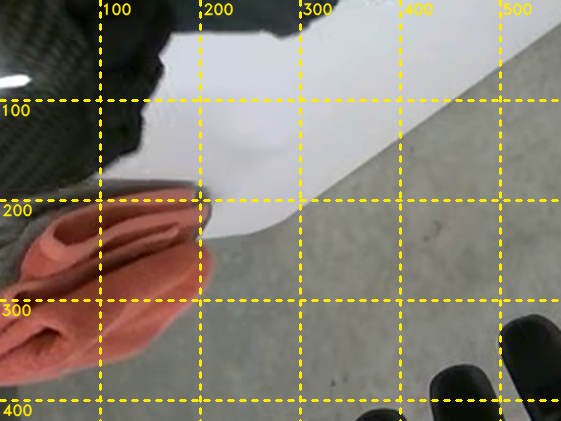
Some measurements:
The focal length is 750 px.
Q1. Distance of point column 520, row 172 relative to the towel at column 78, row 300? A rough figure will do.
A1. 43 cm

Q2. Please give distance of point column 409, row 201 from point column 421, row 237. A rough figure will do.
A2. 4 cm

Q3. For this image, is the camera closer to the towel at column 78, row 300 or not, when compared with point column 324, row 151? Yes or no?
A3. Yes

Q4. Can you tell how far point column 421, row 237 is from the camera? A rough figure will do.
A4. 82 cm

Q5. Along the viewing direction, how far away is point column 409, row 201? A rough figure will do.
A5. 83 cm

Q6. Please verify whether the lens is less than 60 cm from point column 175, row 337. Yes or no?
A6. No

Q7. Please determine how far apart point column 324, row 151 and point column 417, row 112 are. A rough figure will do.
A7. 10 cm

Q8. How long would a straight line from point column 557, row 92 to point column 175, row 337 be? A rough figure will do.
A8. 70 cm

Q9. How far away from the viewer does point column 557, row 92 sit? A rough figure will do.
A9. 70 cm

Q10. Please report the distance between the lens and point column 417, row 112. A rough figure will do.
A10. 77 cm

